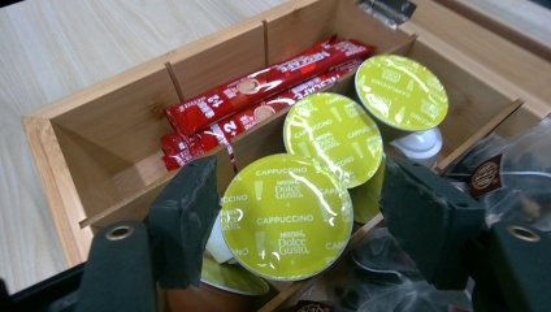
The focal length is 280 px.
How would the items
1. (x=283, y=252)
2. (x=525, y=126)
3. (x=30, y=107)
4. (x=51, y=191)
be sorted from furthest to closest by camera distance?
(x=30, y=107), (x=525, y=126), (x=51, y=191), (x=283, y=252)

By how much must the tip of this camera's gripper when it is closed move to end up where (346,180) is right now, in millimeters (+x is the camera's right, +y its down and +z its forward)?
(25, 5, 23)

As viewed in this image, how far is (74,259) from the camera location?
0.11m

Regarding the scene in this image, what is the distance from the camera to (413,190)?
0.246 feet

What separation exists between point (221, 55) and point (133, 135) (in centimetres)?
7.9

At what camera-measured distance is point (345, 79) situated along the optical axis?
16.0cm

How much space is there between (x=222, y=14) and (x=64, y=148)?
0.24 m

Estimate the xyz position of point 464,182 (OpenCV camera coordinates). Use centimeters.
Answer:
(10.5, 1.5, 15.5)

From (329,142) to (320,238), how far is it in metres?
0.05

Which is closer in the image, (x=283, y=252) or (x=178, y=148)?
(x=283, y=252)

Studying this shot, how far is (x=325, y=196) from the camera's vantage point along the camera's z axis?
0.376 feet

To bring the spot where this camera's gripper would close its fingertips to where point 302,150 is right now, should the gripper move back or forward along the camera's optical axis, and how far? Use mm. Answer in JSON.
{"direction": "forward", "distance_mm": 24}

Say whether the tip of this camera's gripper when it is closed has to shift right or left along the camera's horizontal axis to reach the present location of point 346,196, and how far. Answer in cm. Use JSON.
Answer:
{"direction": "right", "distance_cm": 2.0}

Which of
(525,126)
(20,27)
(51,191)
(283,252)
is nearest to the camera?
(283,252)

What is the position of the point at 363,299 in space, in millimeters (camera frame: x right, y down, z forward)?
(42, 69, 134)

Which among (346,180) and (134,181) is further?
(134,181)

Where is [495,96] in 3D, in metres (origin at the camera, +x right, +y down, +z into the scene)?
(0.123, -0.033, 0.156)

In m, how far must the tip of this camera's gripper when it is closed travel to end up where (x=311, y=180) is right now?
0.01

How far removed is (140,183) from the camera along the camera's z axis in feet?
0.66

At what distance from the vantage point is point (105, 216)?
0.393 ft

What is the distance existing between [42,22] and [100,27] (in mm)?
69

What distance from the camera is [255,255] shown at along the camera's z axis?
0.10m

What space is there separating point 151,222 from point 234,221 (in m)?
0.05

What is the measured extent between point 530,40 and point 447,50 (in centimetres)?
3.8

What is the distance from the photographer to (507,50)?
0.514ft

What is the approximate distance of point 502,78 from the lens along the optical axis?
15.9cm

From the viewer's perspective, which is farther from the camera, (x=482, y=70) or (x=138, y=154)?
(x=138, y=154)
